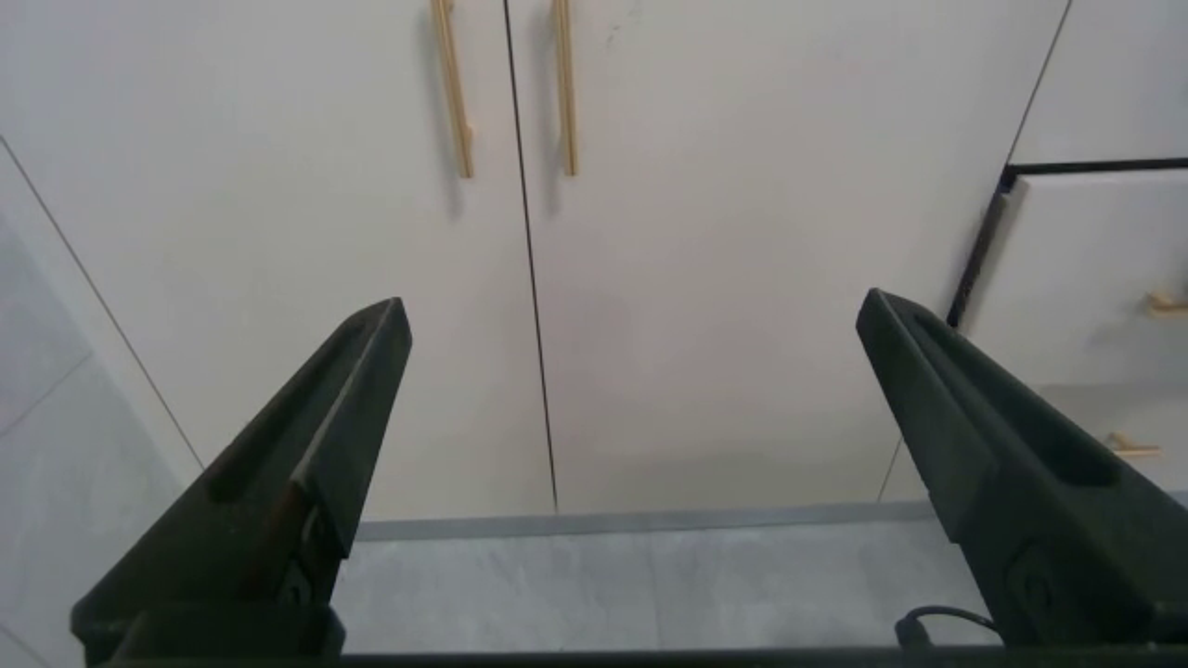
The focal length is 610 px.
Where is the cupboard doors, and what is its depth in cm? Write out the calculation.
Pixel: (520, 260)
Edge pixels: (82, 260), (528, 260)
Apparent span = 528 - 82 = 446 px
Physical span ≈ 40.0 cm
Depth = focal length · physical span / apparent span = 610 · 40.0 / 446 = 54.7 cm
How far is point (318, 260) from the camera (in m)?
0.55
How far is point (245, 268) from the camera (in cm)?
54.9
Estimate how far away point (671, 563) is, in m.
0.82
